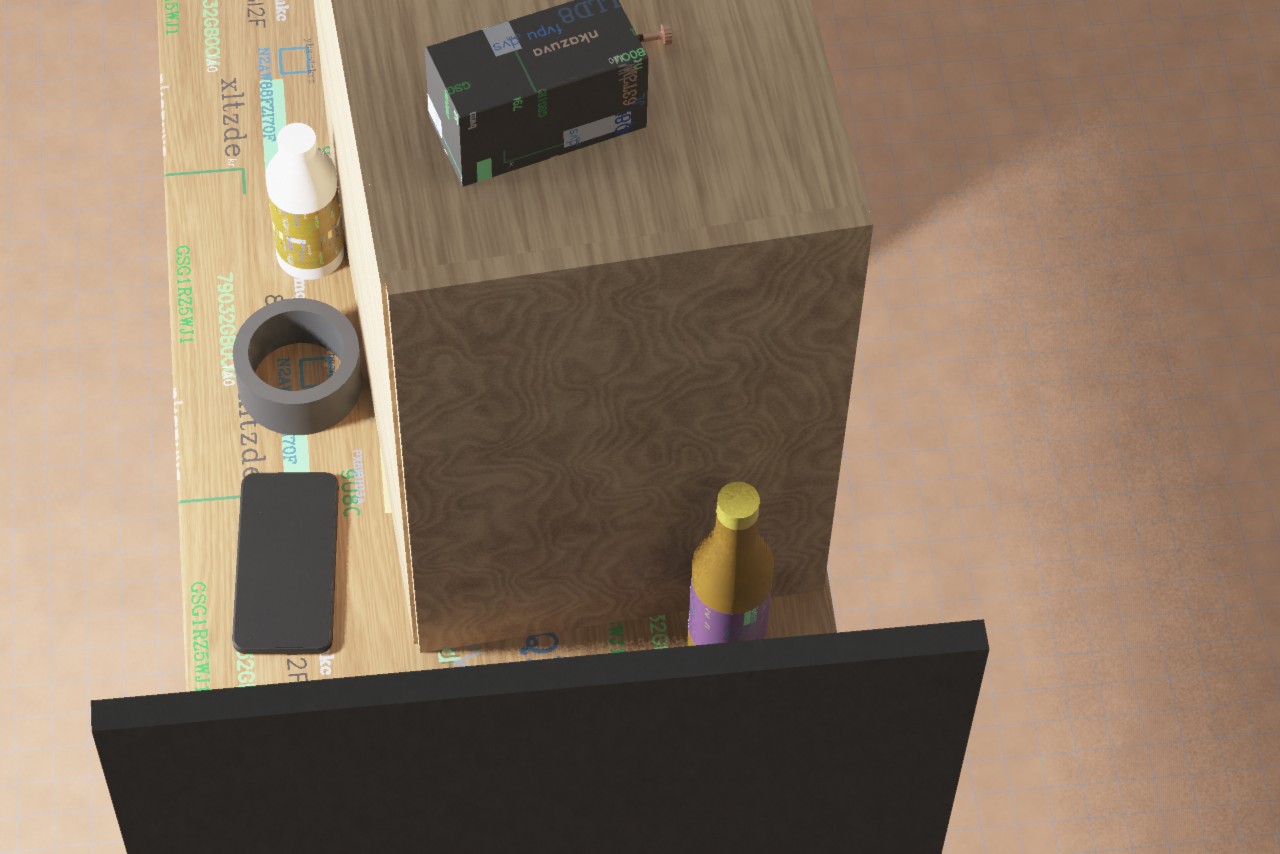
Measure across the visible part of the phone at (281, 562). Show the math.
Physical span ≈ 7.7 cm
Edges: (236, 561), (335, 565)
Span in the image = √((335 − 236)² + (565 − 561)²) = 99 px
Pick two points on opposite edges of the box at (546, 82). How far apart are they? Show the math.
Physical span ≈ 14.8 cm
Edges: (431, 121), (644, 51)
Span in the image = √((644 − 431)² + (121 − 51)²) = 224 px
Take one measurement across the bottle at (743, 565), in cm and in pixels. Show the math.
Physical span ≈ 5.9 cm
Edges: (692, 562), (773, 567)
Span in the image = √((773 − 692)² + (567 − 562)²) = 81 px
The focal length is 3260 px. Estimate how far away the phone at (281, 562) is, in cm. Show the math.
Distance from the camera = focal length × physical span / span in the image = 3260 × 7.7 / 99 = 253.6 cm
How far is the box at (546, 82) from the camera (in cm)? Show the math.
Distance from the camera = focal length × physical span / span in the image = 3260 × 14.8 / 224 = 215.4 cm
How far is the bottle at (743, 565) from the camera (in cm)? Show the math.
Distance from the camera = focal length × physical span / span in the image = 3260 × 5.9 / 81 = 237.5 cm
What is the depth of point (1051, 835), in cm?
340.2
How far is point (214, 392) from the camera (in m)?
2.62
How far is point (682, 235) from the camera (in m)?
2.11
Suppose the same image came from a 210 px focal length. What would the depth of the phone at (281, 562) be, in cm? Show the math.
Distance from the camera = focal length × physical span / span in the image = 210 × 7.7 / 99 = 16.3 cm
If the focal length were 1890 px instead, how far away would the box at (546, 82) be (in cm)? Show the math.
Distance from the camera = focal length × physical span / span in the image = 1890 × 14.8 / 224 = 124.9 cm
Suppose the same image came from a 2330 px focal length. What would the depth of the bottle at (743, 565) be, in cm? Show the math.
Distance from the camera = focal length × physical span / span in the image = 2330 × 5.9 / 81 = 169.7 cm
